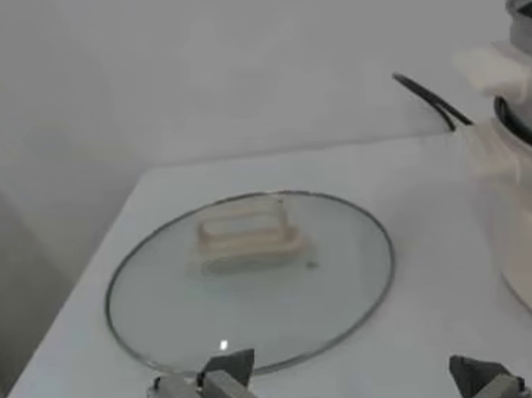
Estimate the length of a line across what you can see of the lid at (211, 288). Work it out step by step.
Physical span ≈ 26.6 cm
Edges: (106, 305), (393, 261)
Span in the image = √((393 - 106)² + (305 - 261)²) = 290 px
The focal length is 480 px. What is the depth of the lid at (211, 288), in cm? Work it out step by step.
Depth = focal length × physical span / span in the image = 480 × 26.6 / 290 = 44.0 cm
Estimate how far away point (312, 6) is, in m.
0.571
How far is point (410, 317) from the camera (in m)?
0.385
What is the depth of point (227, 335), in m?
0.388
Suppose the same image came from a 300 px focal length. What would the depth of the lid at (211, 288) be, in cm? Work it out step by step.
Depth = focal length × physical span / span in the image = 300 × 26.6 / 290 = 27.5 cm
